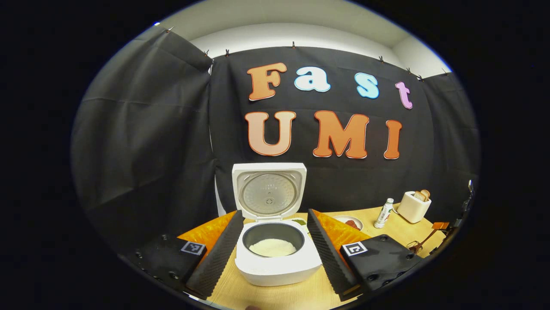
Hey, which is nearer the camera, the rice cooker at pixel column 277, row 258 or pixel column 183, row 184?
the rice cooker at pixel column 277, row 258
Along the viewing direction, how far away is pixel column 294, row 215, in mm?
812 millimetres
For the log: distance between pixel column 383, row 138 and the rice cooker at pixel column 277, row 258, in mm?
936 millimetres
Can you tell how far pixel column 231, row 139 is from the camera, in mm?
937 millimetres
